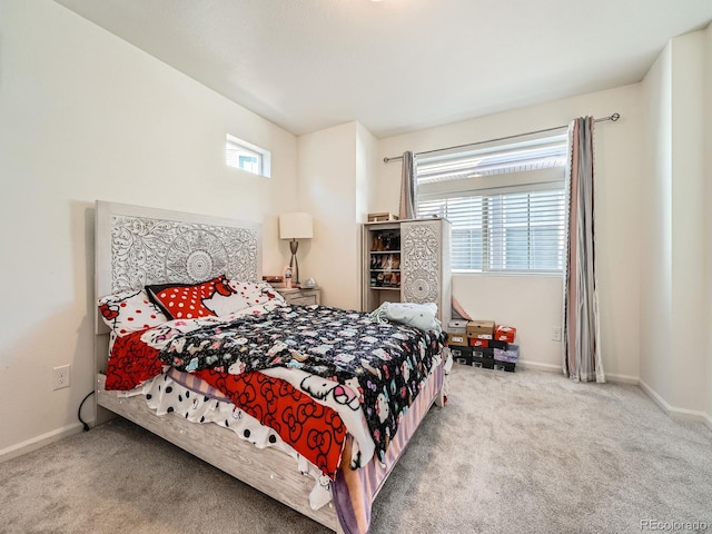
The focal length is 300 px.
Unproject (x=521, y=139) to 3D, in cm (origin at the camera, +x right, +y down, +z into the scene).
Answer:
(169, -130, 308)

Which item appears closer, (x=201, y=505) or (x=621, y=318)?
(x=201, y=505)

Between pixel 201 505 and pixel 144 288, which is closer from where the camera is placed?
pixel 201 505

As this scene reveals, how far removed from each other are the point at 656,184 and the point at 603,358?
156 cm

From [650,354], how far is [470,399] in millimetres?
1543

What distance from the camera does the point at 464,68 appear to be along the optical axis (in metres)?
2.44

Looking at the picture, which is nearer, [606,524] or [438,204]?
[606,524]

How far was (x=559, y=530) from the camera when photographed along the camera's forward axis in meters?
1.18

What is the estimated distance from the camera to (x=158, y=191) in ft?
7.68

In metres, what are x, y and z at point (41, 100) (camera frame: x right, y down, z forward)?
(-1.85, -0.98, 1.78)

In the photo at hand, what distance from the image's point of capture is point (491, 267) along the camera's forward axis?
330 centimetres

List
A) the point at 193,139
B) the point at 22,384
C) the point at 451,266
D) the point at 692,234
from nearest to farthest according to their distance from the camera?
the point at 22,384
the point at 692,234
the point at 193,139
the point at 451,266

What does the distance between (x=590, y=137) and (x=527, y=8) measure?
1431 millimetres

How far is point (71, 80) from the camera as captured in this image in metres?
1.89

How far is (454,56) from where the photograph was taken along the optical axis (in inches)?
90.3

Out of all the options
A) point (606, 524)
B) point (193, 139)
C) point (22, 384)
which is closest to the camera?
point (606, 524)

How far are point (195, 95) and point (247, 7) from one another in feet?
3.41

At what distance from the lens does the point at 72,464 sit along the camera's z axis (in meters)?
1.59

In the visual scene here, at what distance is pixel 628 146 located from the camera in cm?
269

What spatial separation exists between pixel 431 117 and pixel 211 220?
8.15 ft

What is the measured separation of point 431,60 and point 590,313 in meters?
2.56

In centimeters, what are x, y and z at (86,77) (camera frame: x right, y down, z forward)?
(-175, -123, 195)

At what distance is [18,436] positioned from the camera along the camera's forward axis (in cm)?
169
